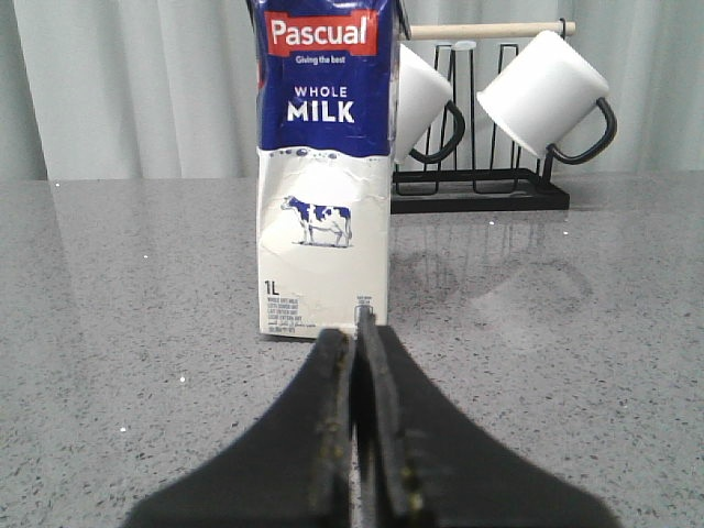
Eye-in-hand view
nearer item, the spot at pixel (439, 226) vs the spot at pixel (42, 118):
spot at pixel (439, 226)
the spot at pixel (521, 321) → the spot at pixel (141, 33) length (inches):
22.9
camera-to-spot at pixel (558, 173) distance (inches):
27.9
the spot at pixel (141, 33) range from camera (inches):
26.4
